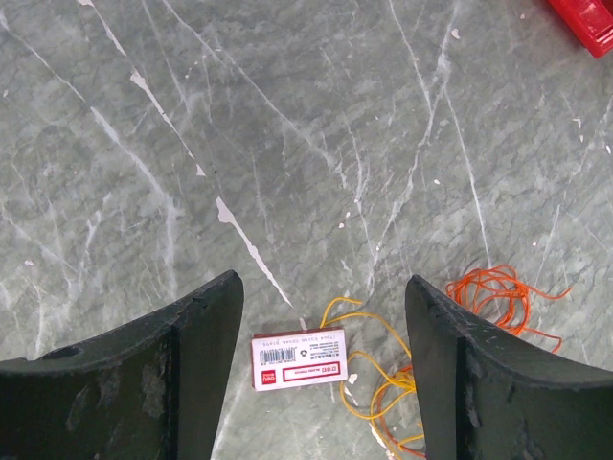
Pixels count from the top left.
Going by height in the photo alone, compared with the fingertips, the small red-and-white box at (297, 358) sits lower.
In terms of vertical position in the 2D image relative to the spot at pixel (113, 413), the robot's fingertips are further up.
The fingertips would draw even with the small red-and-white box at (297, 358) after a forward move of 1.5 inches.
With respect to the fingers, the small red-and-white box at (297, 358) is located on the left.
